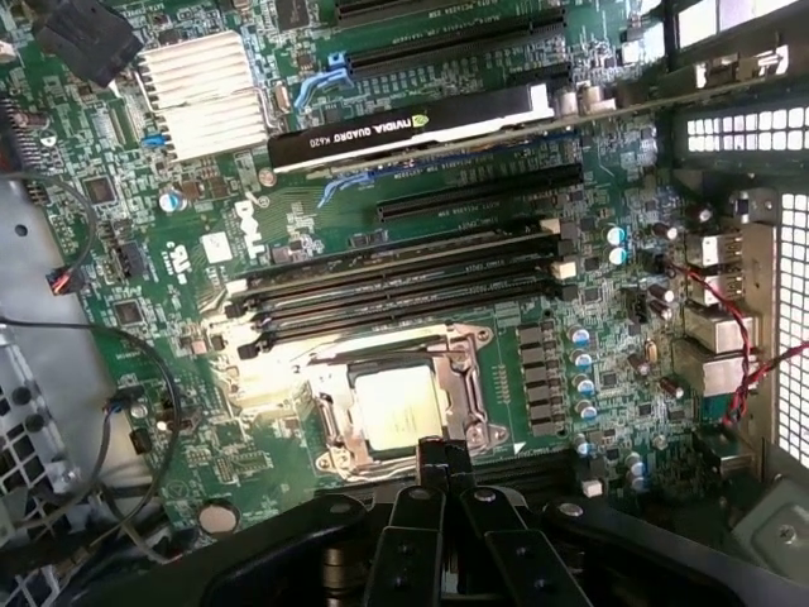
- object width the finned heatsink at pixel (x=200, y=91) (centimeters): 5
